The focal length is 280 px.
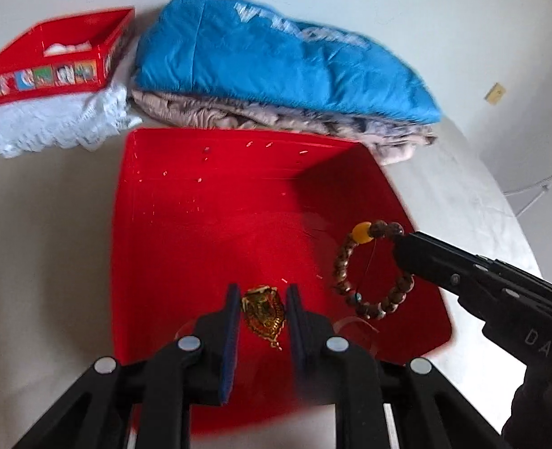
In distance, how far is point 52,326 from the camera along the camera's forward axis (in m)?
0.158

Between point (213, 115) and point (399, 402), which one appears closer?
point (399, 402)

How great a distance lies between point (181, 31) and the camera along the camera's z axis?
269mm

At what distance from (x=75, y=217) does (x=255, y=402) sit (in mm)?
231

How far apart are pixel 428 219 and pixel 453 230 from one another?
2.41 inches

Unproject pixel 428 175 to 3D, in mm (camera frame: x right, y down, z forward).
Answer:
(275, -87, 440)

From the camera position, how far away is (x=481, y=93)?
27.26 inches

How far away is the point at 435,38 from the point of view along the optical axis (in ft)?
1.722

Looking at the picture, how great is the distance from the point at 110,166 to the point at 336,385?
11.50 inches

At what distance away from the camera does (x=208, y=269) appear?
0.766 ft

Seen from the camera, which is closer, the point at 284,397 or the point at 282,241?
the point at 284,397

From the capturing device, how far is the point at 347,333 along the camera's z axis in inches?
9.33

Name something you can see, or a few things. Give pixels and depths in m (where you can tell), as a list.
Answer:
- gold pendant (262,313): 0.122 m
- bracelet (370,277)
- small red box (55,61): 0.226 m
- folded blue jacket (276,61): 0.302 m
- large open red tin (190,246): 0.240 m

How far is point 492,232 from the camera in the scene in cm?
43.4

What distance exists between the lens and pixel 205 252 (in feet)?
0.793

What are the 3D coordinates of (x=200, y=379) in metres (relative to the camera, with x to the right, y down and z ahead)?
(-0.021, 0.044, 0.068)

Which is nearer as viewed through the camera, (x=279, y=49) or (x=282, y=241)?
(x=282, y=241)

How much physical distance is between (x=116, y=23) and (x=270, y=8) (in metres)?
0.313
